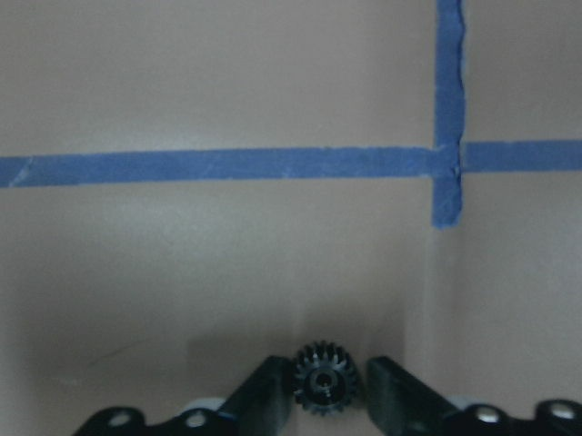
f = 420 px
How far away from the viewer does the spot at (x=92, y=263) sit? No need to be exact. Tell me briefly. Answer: Estimated at 14 centimeters.
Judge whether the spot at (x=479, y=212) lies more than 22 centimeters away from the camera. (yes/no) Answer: No
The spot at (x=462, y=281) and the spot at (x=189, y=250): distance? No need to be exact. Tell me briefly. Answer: Estimated: 9 centimeters.
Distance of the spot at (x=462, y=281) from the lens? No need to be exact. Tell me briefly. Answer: About 14 centimeters.
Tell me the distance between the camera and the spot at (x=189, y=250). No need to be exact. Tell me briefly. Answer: The spot at (x=189, y=250) sits about 14 centimeters away.
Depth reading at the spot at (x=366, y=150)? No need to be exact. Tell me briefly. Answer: About 14 centimeters.
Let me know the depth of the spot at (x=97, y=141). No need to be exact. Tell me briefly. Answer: Somewhere near 14 centimeters.
